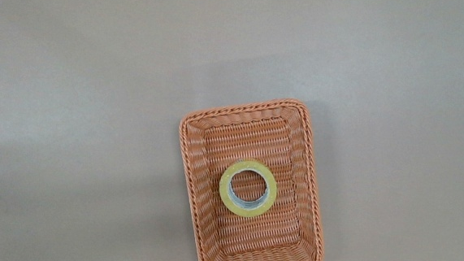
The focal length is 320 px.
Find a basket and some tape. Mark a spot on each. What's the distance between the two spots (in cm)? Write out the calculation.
Basket: at (279, 242), depth ≈ 67.2 cm
Tape: at (239, 206), depth ≈ 62.6 cm
Gap in the image plane ≈ 11.8 cm
Depth gap = 67.2 - 62.6 = 4.6 cm
Total distance = √(gap in the image plane² + depth gap²) = √(11.8² + 4.6²) = 12.7 cm
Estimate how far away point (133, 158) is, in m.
0.654
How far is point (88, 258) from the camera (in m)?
0.678
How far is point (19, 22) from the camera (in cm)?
62.1
